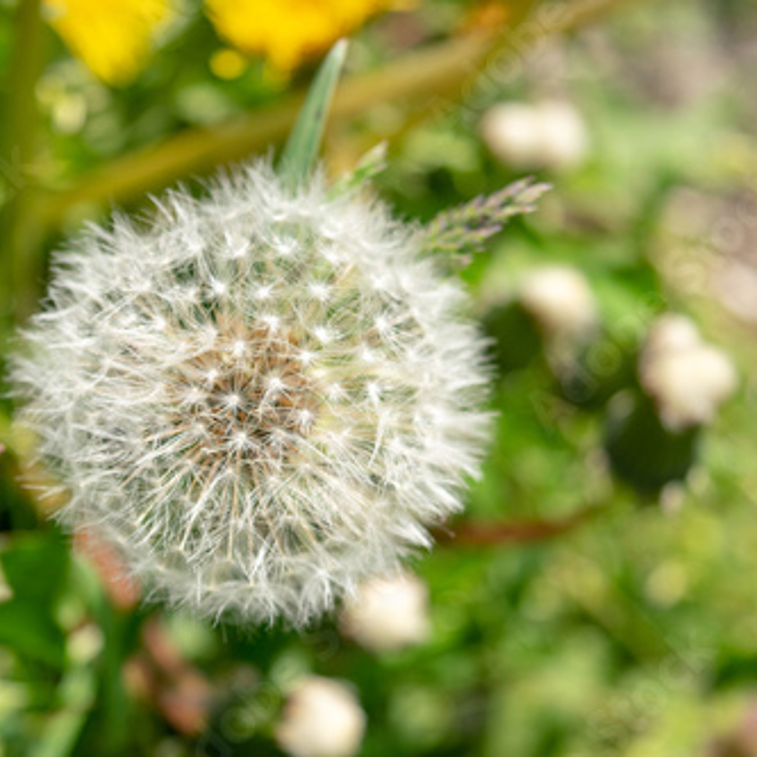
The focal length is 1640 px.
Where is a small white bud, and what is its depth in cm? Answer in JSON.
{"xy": [685, 373], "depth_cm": 19.6}
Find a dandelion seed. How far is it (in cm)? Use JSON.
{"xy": [262, 392], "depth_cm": 14.8}
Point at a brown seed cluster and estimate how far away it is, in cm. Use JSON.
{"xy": [246, 398], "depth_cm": 14.7}
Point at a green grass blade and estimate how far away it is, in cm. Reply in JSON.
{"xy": [312, 121], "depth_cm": 15.6}
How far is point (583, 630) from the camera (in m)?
0.257
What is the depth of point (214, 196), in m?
0.153
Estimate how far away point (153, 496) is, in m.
0.144
